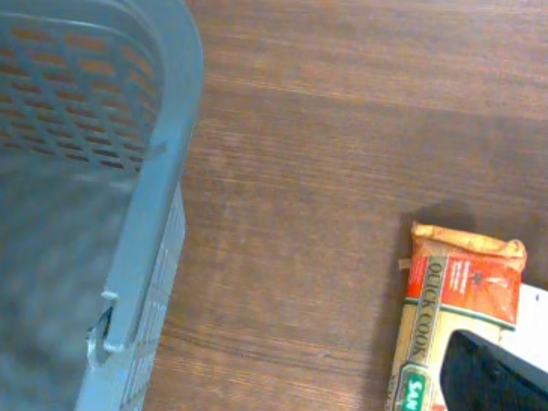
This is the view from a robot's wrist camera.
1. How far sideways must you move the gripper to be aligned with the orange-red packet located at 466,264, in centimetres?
Right 21.6 cm
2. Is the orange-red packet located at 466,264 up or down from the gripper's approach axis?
Down
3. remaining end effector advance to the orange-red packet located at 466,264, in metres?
0.263 m
